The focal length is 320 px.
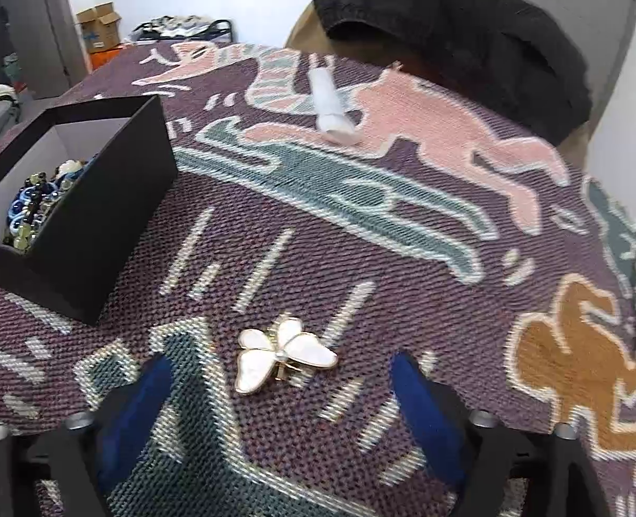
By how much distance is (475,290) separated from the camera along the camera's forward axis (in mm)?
161

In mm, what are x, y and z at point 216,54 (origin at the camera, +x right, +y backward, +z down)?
(-109, -306, -238)

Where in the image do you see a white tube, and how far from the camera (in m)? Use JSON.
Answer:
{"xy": [332, 100], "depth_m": 0.254}

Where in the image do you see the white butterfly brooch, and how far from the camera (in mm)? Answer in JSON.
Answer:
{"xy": [282, 360], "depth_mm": 128}

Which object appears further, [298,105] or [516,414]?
[298,105]

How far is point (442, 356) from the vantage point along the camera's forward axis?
0.456 feet

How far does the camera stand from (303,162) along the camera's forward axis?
0.21 meters

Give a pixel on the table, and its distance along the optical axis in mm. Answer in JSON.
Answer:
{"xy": [384, 258], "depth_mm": 169}

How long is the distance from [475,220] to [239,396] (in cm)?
17.4

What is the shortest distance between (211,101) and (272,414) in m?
0.26

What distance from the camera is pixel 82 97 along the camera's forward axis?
27.2 cm

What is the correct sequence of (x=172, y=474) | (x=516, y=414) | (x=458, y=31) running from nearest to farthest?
1. (x=172, y=474)
2. (x=516, y=414)
3. (x=458, y=31)

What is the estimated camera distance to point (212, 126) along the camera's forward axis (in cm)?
23.3

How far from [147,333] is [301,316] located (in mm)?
73

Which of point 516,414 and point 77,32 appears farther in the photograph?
point 77,32

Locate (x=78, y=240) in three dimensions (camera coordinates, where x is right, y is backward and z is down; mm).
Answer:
(-101, -110, -8)

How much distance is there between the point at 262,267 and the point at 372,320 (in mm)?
59

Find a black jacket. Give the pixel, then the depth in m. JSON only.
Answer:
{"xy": [453, 21], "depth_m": 0.353}

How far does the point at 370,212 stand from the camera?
0.611 ft

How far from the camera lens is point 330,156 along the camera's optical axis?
0.713 feet

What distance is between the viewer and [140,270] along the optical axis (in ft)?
0.49

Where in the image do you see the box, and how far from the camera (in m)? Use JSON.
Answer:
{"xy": [106, 226], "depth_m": 0.128}
